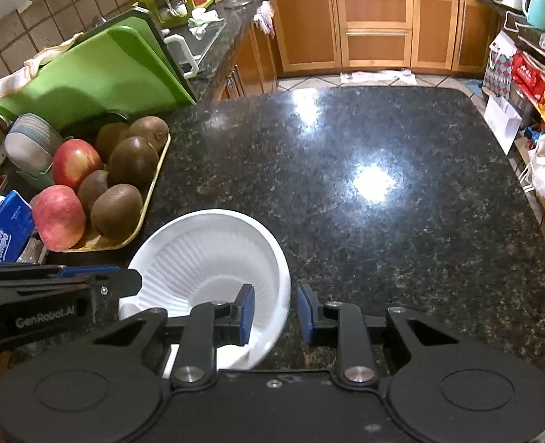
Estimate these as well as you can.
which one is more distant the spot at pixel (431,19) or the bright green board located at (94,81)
The spot at pixel (431,19)
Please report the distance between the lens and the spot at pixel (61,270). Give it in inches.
6.2 in
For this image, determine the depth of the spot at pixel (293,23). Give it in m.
1.946 m
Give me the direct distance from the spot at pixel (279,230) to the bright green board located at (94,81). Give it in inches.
16.4 in
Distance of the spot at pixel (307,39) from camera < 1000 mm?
No
